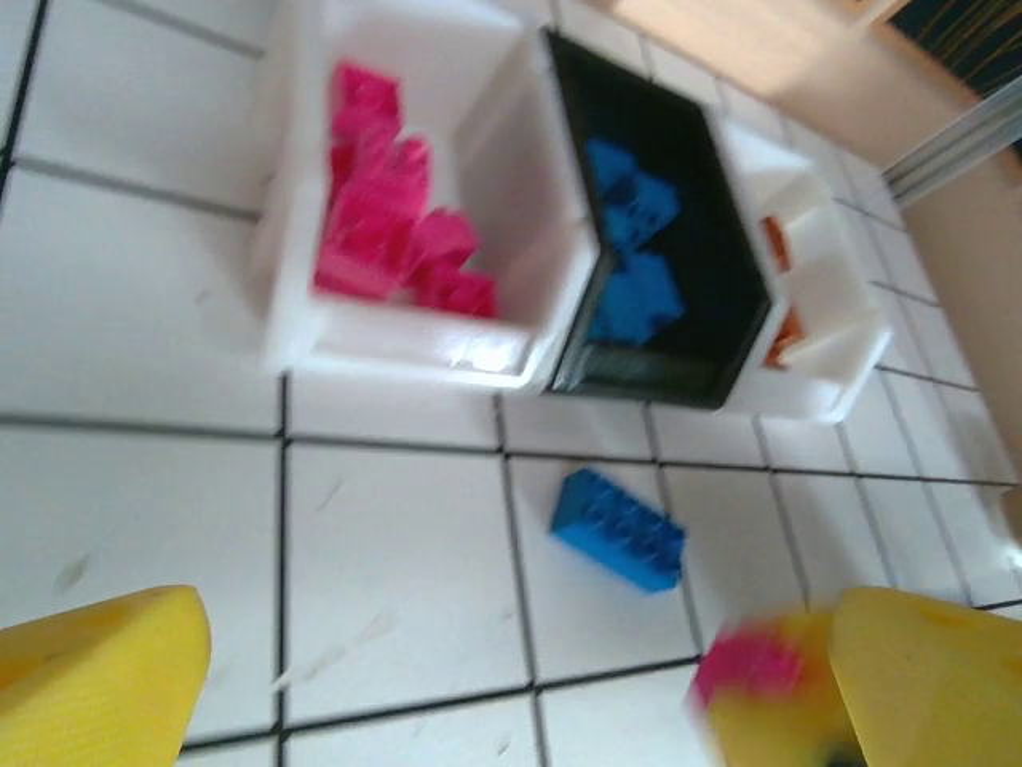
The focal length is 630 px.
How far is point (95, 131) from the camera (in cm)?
25.0
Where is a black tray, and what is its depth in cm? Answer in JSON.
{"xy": [701, 240], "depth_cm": 36.9}
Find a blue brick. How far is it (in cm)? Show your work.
Pixel: (618, 526)
Endpoints: (558, 494), (680, 567)
Span in the image = √((680 - 558)² + (567 - 494)²) = 142 px
Actual span ≈ 6.7 cm
Distance from the camera = focal length · actual span / span in the image = 630 · 6.7 / 142 = 29.7 cm
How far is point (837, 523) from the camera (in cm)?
41.7
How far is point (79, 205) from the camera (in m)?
0.235
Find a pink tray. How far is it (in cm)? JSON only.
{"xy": [291, 240], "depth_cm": 20.5}
